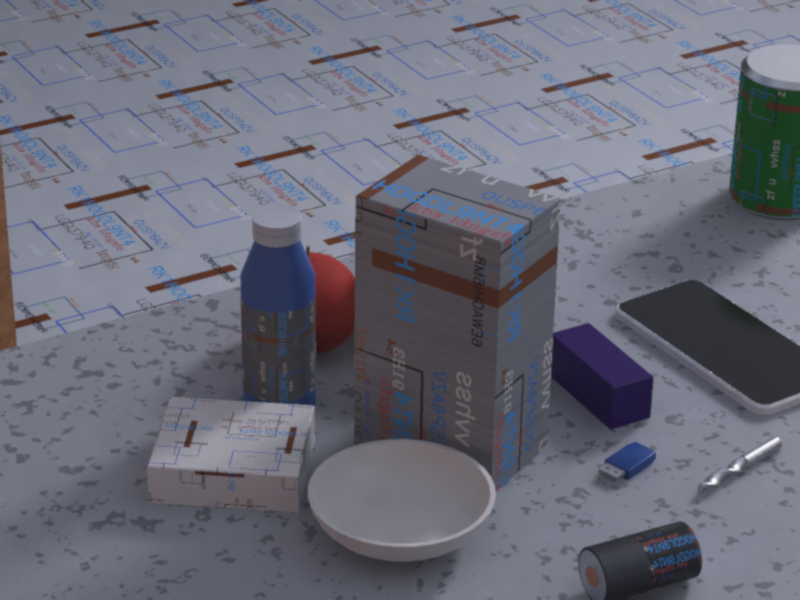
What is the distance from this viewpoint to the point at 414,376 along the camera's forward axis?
1.362 metres

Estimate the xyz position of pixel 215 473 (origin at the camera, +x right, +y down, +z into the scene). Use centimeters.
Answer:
(-10.7, 10.1, 134.2)

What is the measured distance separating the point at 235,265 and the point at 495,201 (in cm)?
214.5

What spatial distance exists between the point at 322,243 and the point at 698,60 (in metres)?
0.956

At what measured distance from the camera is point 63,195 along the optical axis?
3.635m

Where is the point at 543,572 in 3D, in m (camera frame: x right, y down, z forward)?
(0.081, 0.154, 1.305)

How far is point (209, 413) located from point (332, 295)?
0.127 meters

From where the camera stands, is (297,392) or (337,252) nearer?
(297,392)

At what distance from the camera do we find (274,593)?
1.284 metres

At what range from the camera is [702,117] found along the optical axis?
3.916 m

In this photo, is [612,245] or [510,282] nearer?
[510,282]

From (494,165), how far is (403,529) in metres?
2.446

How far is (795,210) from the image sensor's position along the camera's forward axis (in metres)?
1.669

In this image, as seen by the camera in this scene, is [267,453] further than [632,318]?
No

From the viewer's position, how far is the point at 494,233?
1.290 metres

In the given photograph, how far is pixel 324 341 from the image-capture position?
1479mm

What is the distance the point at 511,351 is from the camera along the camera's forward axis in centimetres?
133.3
